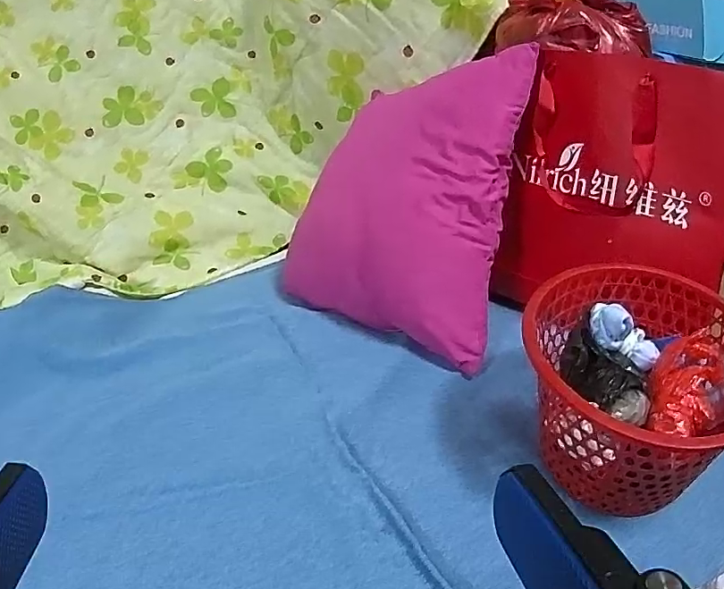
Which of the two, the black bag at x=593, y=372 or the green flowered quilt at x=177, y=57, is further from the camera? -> The green flowered quilt
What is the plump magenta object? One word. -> Pillow
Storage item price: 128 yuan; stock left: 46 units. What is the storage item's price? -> The storage item's price is 128 yuan.
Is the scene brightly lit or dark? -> The scene is brightly lit.
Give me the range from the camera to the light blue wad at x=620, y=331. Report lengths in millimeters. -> 401 mm
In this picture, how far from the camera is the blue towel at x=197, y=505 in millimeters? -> 487 mm
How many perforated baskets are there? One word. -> One
